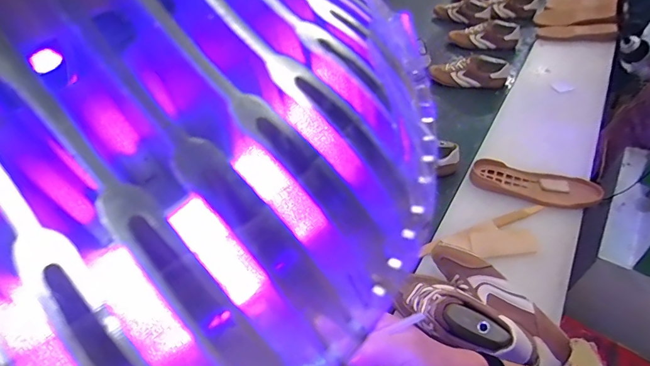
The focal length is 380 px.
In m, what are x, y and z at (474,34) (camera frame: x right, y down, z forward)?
(0.589, -0.582, 1.498)

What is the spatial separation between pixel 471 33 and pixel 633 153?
731mm

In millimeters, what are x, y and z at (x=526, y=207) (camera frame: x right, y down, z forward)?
(435, 52, 823)

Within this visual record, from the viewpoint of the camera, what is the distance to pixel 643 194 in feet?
2.860

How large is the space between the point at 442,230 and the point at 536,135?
658 mm

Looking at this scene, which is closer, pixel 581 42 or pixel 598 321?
pixel 598 321

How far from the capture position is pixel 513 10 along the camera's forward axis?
1643 millimetres

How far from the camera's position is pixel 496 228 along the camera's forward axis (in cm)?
76.8

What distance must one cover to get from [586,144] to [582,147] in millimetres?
24

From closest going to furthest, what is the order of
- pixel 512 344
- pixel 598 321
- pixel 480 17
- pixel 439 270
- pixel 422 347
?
pixel 422 347 < pixel 512 344 < pixel 439 270 < pixel 598 321 < pixel 480 17

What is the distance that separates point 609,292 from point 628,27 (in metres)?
1.219

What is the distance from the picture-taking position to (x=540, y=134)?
4.291 feet

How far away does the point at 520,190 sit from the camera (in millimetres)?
848

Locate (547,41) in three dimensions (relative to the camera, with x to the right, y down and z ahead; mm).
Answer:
(822, -521, 1406)

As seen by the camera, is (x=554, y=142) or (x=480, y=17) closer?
(x=554, y=142)

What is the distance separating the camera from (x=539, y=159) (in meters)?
1.394

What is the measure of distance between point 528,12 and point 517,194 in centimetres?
115.1

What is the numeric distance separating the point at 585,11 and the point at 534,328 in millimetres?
1338

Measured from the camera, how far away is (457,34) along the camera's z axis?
1.538 m

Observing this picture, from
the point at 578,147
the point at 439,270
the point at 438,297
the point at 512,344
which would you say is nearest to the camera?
the point at 512,344

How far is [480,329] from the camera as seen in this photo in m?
0.501

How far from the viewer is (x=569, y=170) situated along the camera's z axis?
1.343m

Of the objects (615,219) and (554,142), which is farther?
(554,142)
